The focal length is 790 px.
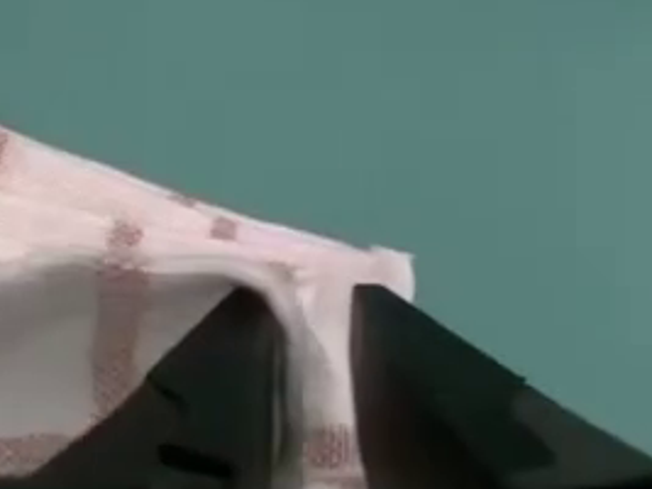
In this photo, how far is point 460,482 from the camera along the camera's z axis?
2.69 inches

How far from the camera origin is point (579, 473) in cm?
6.2

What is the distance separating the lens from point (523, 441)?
68 mm

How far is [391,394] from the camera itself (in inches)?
3.32

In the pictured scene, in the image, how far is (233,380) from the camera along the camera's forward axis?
76 millimetres

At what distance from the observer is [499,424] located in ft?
0.23

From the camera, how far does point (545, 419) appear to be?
0.234ft
